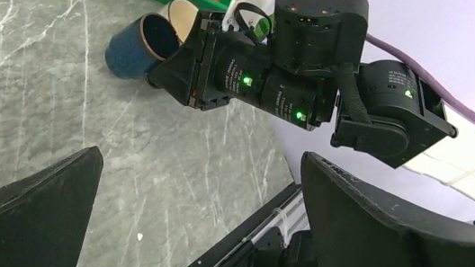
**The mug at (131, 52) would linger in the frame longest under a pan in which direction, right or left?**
Left

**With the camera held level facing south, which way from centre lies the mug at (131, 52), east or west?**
East

